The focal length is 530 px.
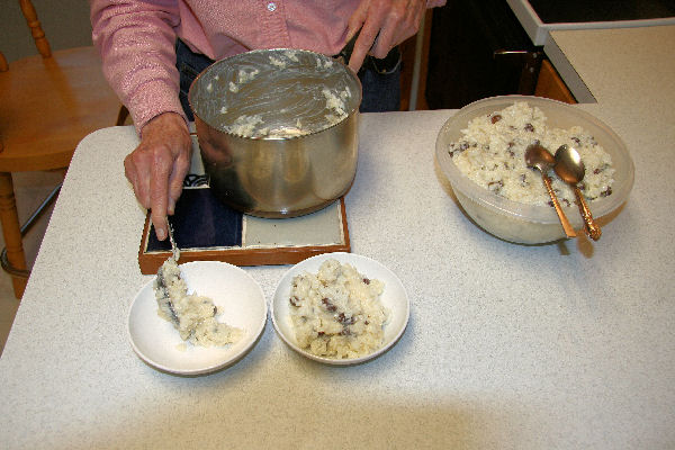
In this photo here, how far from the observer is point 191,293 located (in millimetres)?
847

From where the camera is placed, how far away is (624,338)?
813mm

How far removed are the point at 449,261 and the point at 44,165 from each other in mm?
1336

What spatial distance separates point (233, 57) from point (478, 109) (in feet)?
1.60

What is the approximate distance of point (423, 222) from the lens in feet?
3.27

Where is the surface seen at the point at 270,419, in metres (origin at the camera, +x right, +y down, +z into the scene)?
(-0.09, 0.26, 0.71)

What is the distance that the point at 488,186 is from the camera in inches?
35.4

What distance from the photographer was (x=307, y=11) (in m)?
1.22

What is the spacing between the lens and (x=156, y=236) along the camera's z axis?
0.91 metres

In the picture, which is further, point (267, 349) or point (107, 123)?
point (107, 123)

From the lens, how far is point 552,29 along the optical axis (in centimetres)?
148

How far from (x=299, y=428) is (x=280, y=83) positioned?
2.30 ft

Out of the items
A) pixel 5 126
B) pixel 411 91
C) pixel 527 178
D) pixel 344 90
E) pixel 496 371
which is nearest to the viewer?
pixel 496 371

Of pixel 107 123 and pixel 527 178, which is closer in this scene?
pixel 527 178

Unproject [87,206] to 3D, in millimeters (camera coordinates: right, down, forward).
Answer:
(-480, -36, 1020)

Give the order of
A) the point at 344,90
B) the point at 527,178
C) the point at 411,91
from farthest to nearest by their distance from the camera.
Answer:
the point at 411,91, the point at 344,90, the point at 527,178

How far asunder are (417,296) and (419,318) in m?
0.04

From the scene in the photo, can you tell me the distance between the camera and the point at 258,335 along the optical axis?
0.76 m

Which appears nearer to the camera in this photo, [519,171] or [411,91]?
[519,171]

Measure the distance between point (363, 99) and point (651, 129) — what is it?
717 mm

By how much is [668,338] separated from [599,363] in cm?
13

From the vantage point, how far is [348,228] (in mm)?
964

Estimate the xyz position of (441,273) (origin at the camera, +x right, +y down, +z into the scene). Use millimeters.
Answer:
(177, 83, 906)
